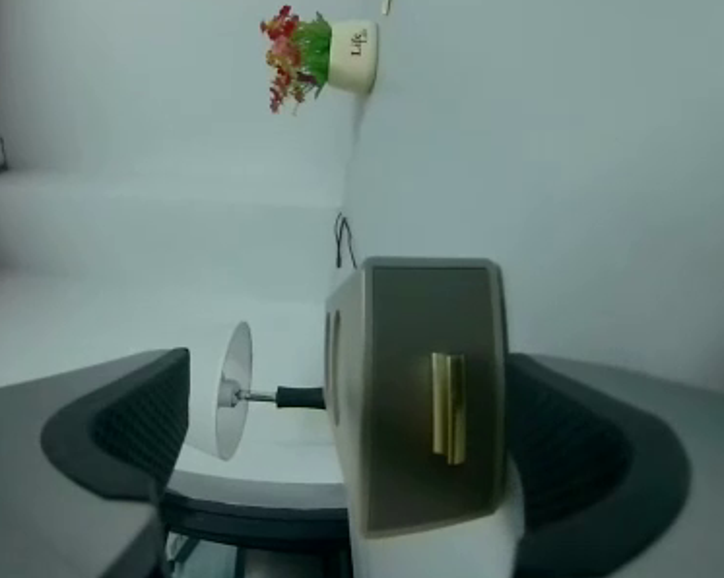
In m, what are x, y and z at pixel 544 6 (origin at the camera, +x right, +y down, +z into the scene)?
(0.082, -0.111, 0.076)

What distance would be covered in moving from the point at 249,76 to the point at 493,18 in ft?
3.07

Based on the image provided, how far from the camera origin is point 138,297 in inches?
36.47

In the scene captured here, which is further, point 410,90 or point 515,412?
point 410,90

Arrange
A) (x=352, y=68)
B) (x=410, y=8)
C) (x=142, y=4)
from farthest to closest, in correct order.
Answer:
(x=142, y=4)
(x=352, y=68)
(x=410, y=8)

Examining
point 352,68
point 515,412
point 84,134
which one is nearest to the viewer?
point 515,412

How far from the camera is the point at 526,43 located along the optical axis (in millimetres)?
93

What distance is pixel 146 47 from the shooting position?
0.60 meters

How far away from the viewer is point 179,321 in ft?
2.95

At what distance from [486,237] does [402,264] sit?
5.9 cm

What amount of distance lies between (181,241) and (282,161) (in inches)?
17.71

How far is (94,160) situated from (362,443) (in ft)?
4.52

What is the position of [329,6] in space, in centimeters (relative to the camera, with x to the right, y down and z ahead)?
(-8.8, -85.5, 62.8)

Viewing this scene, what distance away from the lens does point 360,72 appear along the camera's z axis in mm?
382

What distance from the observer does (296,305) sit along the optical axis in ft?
3.47

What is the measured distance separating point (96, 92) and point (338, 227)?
1.05 meters

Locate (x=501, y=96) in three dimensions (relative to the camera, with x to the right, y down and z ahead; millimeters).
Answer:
(73, -92, 119)

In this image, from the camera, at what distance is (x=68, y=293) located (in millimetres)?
844

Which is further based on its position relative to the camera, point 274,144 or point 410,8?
point 274,144

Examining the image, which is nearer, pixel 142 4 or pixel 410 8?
pixel 410 8

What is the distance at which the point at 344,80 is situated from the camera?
0.40 meters

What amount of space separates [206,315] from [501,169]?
102.1cm

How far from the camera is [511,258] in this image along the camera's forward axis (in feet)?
0.42
